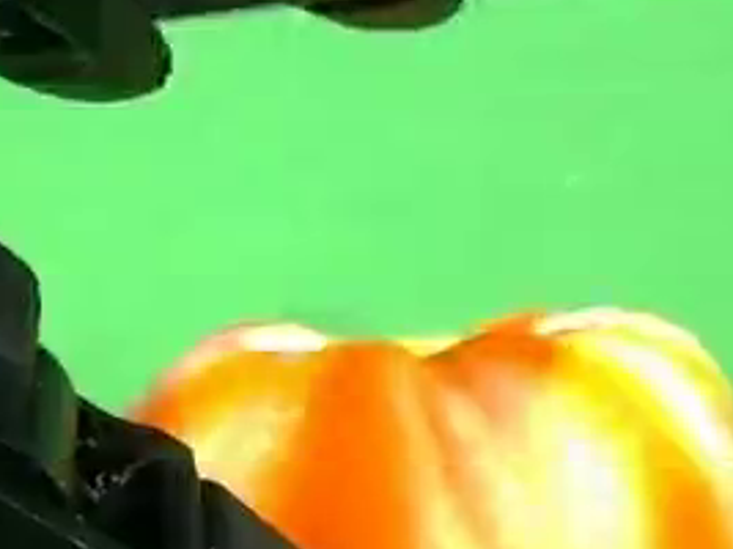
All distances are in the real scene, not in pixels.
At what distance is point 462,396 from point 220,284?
0.146 metres

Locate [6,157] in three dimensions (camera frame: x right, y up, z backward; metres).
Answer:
(-0.139, 0.045, -0.406)

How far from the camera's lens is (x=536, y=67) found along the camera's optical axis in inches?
15.01

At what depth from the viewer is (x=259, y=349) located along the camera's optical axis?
0.568 ft

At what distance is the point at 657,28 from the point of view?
0.390 meters

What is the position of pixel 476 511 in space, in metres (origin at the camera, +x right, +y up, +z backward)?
(0.014, -0.031, -0.147)

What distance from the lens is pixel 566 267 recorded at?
272mm

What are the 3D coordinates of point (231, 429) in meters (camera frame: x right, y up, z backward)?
(-0.020, -0.023, -0.160)

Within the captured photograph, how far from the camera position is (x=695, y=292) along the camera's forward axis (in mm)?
253

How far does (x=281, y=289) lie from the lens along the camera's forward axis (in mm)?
285

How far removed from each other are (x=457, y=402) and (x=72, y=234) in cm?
21.1

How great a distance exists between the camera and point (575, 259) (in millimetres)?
275

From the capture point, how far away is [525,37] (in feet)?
1.337

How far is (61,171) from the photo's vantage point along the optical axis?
385 millimetres
